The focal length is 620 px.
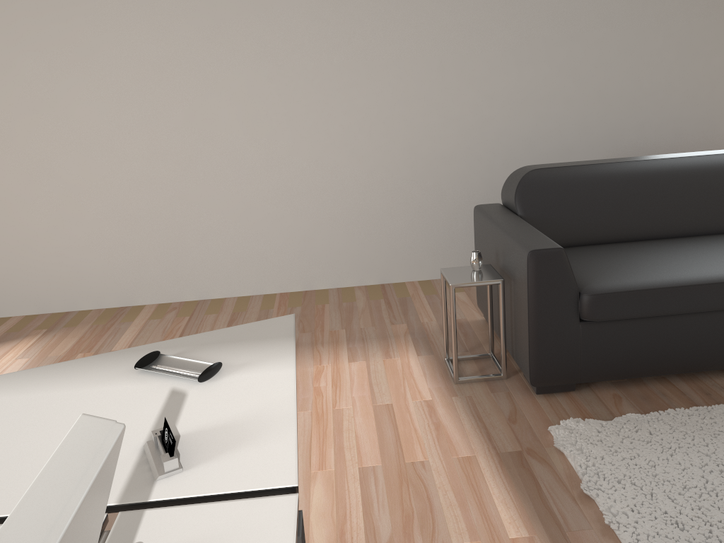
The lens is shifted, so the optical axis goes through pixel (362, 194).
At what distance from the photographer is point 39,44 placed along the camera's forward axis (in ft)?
12.3

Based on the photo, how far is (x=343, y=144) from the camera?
3.97 meters

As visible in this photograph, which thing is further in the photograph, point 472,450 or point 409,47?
point 409,47

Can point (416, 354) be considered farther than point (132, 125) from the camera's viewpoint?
No

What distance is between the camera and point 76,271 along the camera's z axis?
4010mm

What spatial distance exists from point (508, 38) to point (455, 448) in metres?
2.57

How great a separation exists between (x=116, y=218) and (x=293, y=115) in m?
1.31

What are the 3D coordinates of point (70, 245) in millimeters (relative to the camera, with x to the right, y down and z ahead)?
(-1865, 327, 3979)

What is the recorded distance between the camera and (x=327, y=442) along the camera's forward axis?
94.5 inches

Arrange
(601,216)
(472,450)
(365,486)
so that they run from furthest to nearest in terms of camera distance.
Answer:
(601,216), (472,450), (365,486)

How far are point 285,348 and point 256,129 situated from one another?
2.47 metres

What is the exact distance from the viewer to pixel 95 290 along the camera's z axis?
404 cm

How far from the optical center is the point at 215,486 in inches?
42.9

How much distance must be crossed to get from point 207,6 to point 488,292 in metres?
2.36

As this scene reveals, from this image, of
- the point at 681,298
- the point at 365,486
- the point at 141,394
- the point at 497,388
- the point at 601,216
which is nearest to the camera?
the point at 141,394

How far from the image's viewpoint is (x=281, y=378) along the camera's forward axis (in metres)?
1.47

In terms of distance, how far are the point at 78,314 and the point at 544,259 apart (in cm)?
300

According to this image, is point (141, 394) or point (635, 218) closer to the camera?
point (141, 394)

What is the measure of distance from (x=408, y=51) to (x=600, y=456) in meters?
2.56

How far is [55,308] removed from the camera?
13.3 feet

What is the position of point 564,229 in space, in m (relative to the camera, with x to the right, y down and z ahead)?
(1.00, 0.17, 3.07)

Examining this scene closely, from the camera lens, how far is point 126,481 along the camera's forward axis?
112 centimetres

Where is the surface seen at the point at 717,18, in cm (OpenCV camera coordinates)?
(227, -112, 397)
